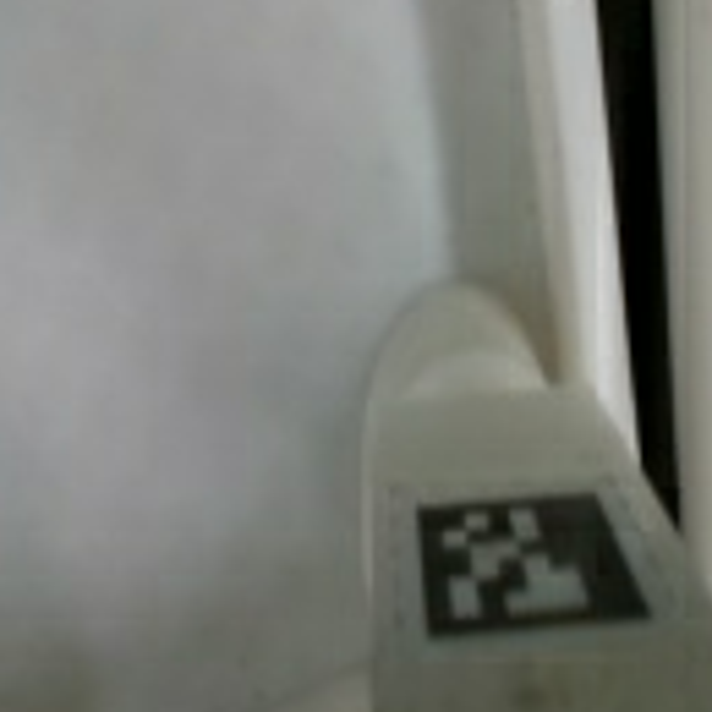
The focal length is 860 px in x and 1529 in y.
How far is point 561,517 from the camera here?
99 millimetres

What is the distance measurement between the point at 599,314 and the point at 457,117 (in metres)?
0.031

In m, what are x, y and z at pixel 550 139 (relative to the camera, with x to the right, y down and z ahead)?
(0.032, -0.020, 0.142)

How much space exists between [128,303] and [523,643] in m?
0.091

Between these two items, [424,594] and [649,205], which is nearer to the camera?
[424,594]

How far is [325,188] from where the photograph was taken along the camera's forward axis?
5.89 inches

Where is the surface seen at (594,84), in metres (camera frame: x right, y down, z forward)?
(0.038, -0.024, 0.136)

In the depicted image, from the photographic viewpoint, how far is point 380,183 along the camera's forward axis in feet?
0.491

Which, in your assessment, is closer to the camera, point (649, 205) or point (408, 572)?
point (408, 572)

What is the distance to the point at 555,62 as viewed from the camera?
135 mm

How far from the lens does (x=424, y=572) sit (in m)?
0.092

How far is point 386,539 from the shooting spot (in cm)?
9.7

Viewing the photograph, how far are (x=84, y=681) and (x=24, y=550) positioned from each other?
1.7 centimetres

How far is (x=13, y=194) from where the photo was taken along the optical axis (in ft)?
0.490

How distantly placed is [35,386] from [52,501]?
1.2 centimetres

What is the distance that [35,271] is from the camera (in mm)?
151

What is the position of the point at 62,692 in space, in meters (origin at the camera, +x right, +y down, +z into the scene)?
(-0.053, 0.034, 0.162)

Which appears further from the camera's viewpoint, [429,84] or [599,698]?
[429,84]

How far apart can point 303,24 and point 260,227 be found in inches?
0.81

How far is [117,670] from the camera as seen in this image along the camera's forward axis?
0.161 meters

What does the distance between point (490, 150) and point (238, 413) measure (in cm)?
5.1
